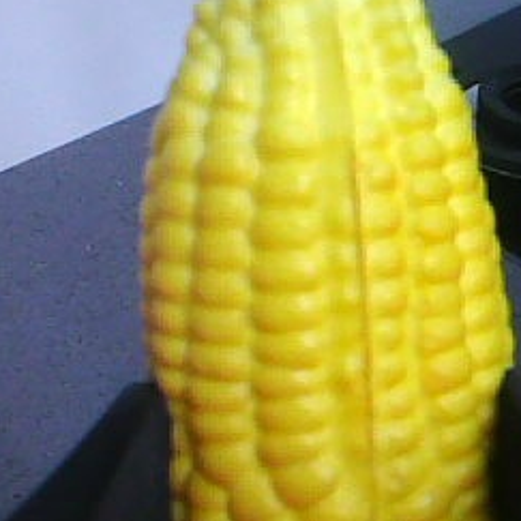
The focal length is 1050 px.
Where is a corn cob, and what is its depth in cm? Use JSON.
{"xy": [329, 335], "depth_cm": 10.2}
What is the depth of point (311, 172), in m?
0.102
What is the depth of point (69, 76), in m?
0.836
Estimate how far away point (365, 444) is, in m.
0.104
